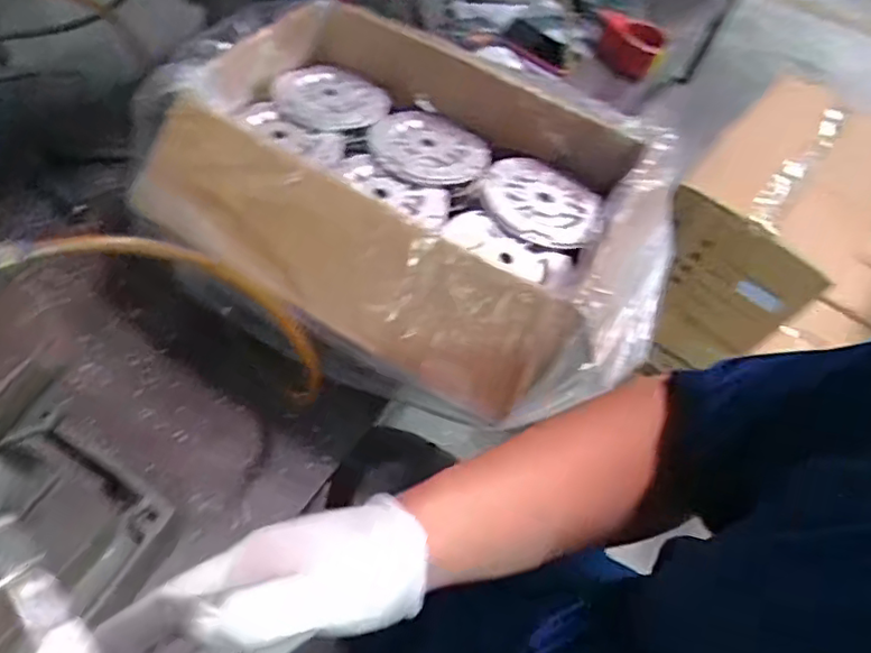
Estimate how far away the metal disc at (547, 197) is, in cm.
70.6
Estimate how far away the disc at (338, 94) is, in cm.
79.1
